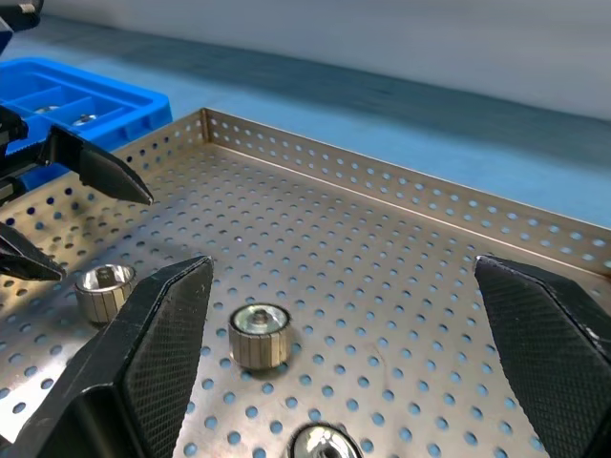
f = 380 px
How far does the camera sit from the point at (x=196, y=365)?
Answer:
That's 83 mm.
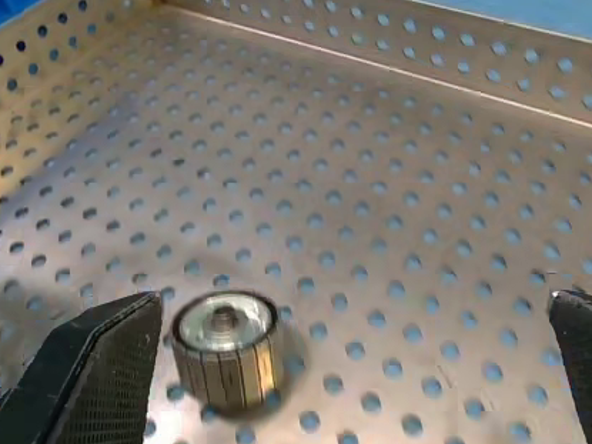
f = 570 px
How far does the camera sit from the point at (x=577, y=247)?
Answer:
That's 213 mm.
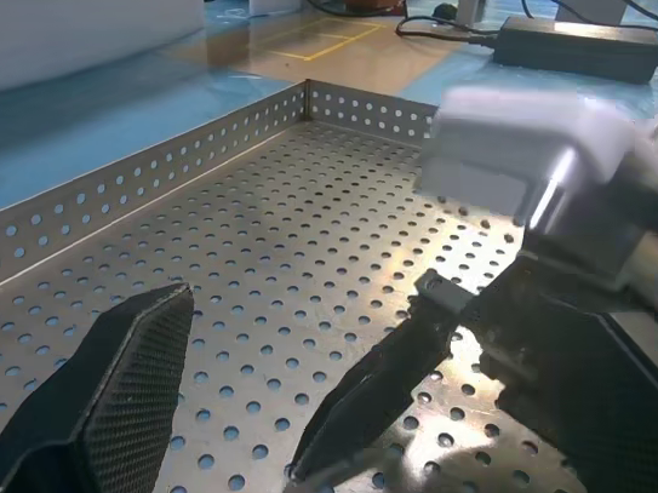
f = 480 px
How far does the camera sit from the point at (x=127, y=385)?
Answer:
That's 67 mm.
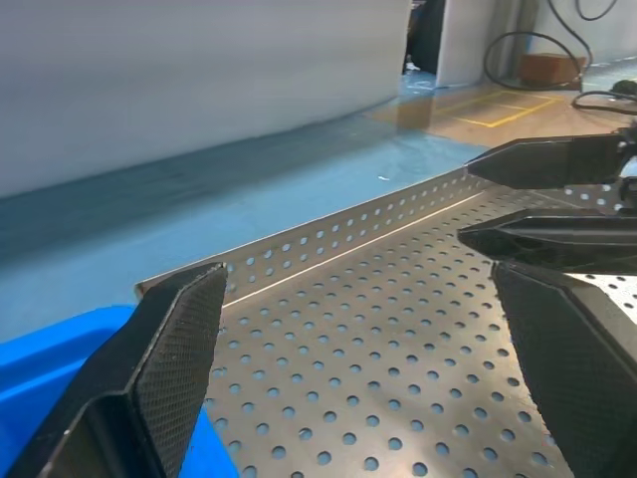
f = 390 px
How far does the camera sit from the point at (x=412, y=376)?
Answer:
That's 203 mm.
